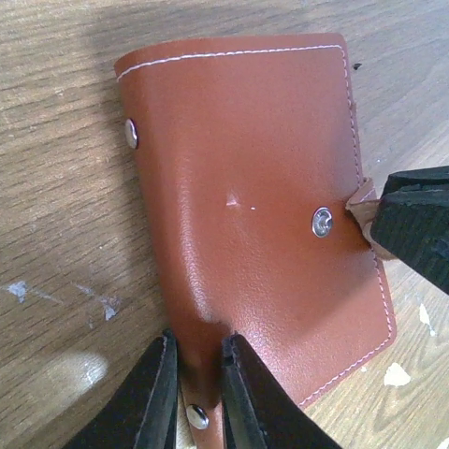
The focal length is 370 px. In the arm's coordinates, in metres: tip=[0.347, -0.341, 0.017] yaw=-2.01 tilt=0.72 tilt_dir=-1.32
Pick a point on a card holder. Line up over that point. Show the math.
Card holder: pixel (253, 215)
Going straight down, the gripper lands at: (198, 360)
Offset right in the image ≈ 0.010 m
Offset up in the image ≈ 0.037 m
Image right, in the arm's axes = (cos(yaw), sin(yaw)) = (cos(-2.01), sin(-2.01)) = (-0.425, -0.905)
Image up, in the arm's axes = (-sin(yaw), cos(yaw)) = (0.905, -0.425)
Move = offset right * image right + offset up * image up = 0.010 * (-0.425, -0.905) + 0.037 * (0.905, -0.425) = (0.029, -0.025) m
New position = tip + move = (0.347, -0.341) + (0.029, -0.025) = (0.376, -0.366) m
Distance to move = sqrt(0.029^2 + (-0.025)^2) = 0.038 m
Lined up before the move (within 0.02 m)? 0.038 >= 0.02, so no
